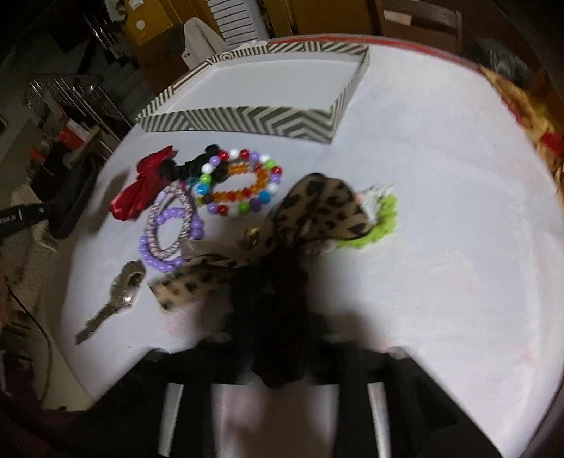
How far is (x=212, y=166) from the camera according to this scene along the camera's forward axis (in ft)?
0.55

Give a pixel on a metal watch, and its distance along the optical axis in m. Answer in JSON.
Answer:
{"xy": [120, 292], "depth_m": 0.157}

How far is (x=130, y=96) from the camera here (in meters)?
1.73

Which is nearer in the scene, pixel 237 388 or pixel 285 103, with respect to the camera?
pixel 237 388

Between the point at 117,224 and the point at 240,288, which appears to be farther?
the point at 117,224

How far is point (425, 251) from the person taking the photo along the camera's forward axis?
119 mm

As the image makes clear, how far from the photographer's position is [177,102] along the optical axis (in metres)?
0.32

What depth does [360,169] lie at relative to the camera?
157 mm

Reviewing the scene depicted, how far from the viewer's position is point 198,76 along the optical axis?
0.33m

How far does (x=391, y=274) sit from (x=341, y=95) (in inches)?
6.41

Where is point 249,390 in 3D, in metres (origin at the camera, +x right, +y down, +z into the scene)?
(-0.015, 0.096, 0.114)

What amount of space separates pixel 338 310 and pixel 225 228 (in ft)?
0.34

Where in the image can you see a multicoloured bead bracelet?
(240, 183)

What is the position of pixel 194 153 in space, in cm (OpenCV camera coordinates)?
(-9.0, -10.1, 22.2)

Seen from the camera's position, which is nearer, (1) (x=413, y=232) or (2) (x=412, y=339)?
(2) (x=412, y=339)

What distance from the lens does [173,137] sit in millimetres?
256

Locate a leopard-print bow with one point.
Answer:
(317, 211)

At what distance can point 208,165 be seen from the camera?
167 millimetres

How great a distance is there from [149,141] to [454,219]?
0.40m

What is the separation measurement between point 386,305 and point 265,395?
0.308 ft
